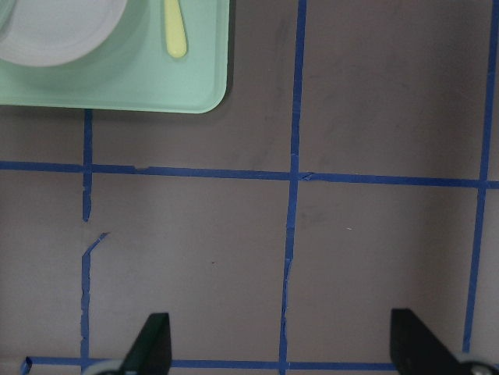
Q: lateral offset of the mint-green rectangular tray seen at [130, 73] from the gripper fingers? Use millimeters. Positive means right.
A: -151
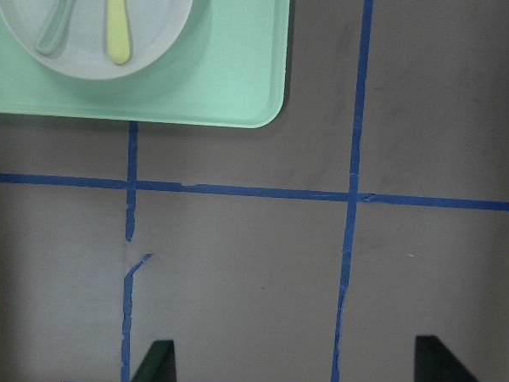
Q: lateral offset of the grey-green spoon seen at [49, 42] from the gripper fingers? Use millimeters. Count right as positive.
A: -236
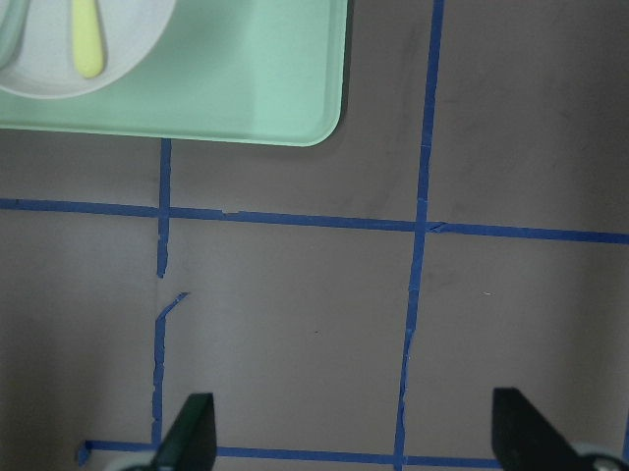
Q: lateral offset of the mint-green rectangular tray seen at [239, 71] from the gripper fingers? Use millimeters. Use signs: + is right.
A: -84
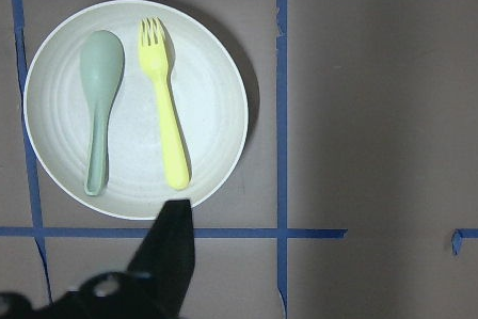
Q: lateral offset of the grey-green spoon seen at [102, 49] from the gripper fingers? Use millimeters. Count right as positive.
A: -197
